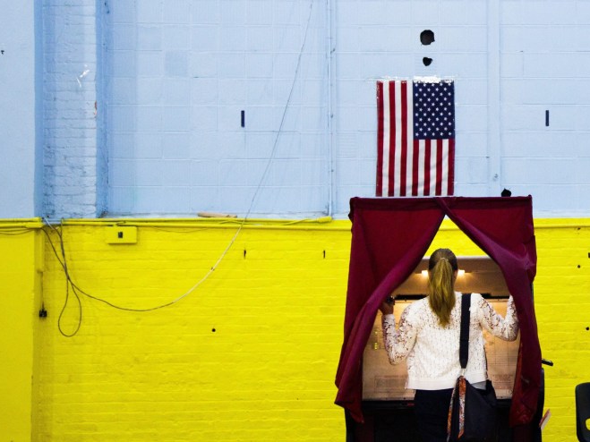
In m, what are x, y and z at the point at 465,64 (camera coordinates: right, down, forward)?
(1.63, -1.50, 7.27)

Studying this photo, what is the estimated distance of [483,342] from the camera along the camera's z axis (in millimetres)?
4691

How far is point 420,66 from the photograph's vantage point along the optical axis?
23.8ft

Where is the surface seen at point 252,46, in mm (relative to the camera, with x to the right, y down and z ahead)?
(-402, -1664, 7236)

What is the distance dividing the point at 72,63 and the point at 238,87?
1.55 meters

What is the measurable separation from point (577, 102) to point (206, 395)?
4481 millimetres

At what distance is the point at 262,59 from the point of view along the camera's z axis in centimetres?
723

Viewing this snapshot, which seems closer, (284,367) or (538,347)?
(538,347)

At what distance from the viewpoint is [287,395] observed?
22.8 ft

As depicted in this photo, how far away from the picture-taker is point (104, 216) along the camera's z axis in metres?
7.14

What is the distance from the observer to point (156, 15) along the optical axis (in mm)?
7234

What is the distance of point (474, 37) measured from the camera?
728cm

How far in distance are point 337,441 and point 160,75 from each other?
381 centimetres

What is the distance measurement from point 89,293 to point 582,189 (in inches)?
187

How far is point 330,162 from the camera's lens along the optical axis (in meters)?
7.18

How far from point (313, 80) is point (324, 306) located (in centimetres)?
215

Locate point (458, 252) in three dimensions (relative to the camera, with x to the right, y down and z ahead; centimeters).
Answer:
(154, 30, 715)

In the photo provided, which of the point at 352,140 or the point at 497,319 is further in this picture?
the point at 352,140

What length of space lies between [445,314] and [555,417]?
3143 millimetres

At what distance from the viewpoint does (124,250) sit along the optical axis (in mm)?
6959

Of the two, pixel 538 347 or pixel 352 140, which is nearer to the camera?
pixel 538 347
